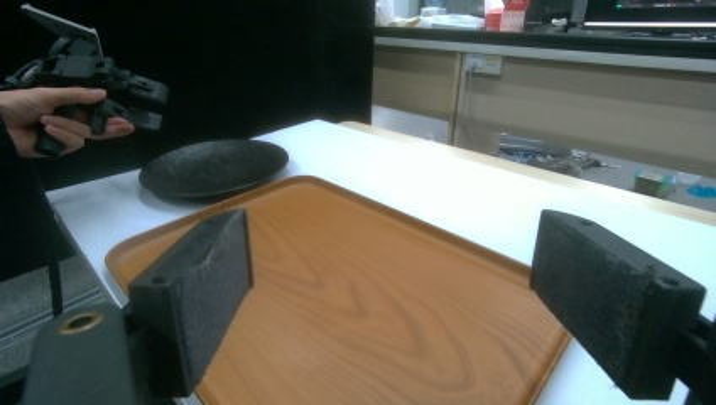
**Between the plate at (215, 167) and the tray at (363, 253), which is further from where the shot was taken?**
the plate

